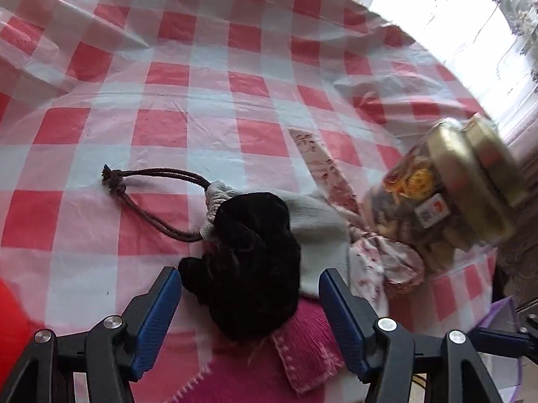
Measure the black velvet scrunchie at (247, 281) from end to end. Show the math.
True span ≈ 8.0 cm
Endpoints: (214, 220), (292, 315)
Span in the image = √((292 - 214)² + (315 - 220)²) = 123 px
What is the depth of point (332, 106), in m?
0.38
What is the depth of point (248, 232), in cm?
15.3
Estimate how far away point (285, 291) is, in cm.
15.8
